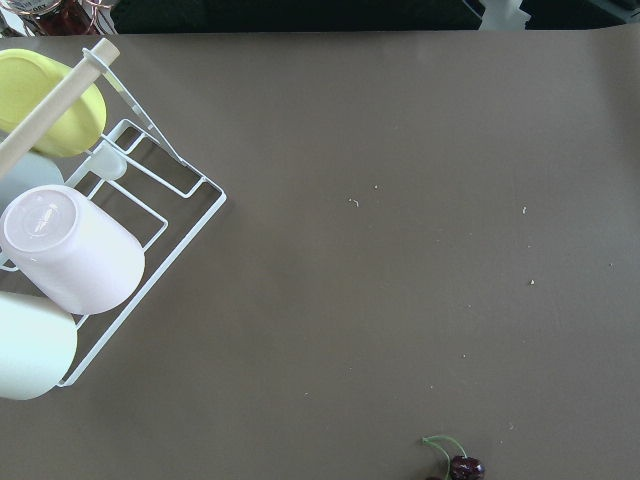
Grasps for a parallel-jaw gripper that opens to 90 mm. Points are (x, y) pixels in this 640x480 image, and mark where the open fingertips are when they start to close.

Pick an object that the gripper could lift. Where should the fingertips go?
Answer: [[139, 189], [162, 164]]

